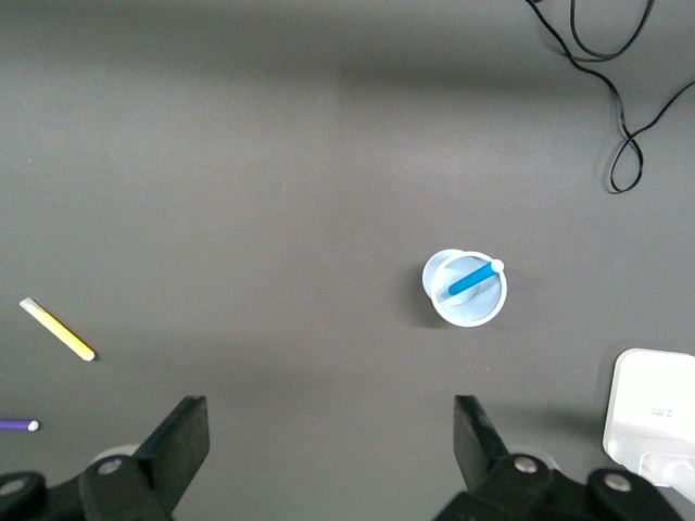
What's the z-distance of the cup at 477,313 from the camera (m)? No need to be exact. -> The cup at 477,313 sits about 0.52 meters away.
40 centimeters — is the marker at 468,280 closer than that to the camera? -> No
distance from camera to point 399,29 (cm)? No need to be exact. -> I'd estimate 56 centimeters.
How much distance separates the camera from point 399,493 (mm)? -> 629 millimeters from the camera.
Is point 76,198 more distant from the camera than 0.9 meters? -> No
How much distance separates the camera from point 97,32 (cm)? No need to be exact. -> Estimated at 58 centimeters.
